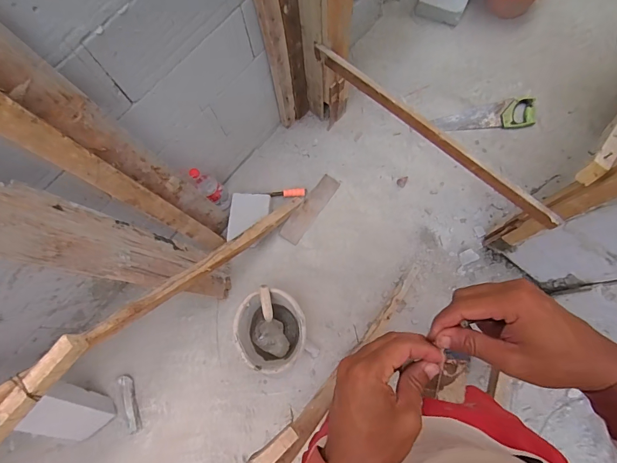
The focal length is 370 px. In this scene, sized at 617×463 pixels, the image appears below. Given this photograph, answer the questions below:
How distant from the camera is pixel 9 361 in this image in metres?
1.09

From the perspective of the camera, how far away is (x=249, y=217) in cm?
136.3

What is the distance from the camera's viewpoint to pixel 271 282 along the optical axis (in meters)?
1.39

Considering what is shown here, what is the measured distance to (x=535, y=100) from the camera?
147.4cm

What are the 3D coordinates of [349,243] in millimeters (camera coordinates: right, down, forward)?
(158, 44, 1395)

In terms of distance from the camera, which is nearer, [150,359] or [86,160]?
[86,160]

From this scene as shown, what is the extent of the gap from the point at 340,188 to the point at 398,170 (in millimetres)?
245

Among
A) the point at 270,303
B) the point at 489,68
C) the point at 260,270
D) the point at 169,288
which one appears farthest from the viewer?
the point at 489,68

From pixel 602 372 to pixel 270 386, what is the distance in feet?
3.81

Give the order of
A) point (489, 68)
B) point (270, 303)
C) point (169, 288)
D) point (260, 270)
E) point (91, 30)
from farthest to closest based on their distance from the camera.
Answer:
point (489, 68) → point (260, 270) → point (270, 303) → point (169, 288) → point (91, 30)

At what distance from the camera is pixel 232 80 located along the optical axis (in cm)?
111.6

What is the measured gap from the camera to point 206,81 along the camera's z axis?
3.431ft

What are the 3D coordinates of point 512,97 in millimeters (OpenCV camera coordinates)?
(833, -545, 1491)

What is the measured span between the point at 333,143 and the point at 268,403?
1.01 meters

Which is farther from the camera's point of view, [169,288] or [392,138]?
[392,138]

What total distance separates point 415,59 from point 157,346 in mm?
1560

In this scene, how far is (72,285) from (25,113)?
708mm

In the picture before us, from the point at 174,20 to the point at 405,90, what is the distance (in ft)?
3.38

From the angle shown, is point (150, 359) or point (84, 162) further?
point (150, 359)

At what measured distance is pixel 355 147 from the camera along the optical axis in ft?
4.79

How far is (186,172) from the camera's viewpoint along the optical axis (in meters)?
1.16

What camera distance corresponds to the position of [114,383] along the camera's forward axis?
126.9 cm

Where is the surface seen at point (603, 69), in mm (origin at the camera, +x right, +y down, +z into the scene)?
(1172, -643, 1449)
